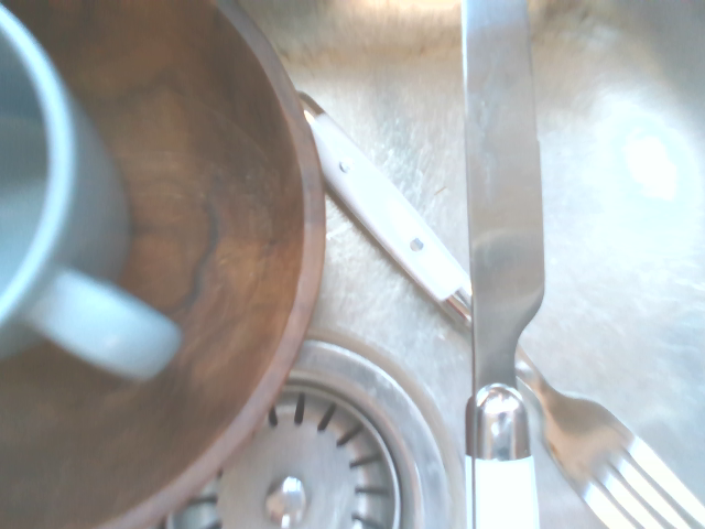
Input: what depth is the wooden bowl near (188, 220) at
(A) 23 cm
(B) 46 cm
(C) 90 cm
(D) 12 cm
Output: A
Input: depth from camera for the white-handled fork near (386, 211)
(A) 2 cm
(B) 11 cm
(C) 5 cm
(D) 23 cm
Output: D
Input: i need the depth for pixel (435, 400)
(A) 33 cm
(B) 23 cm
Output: B
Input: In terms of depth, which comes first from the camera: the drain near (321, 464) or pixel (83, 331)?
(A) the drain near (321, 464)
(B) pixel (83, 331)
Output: B
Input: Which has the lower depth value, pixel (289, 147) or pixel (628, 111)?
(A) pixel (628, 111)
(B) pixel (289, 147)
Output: B
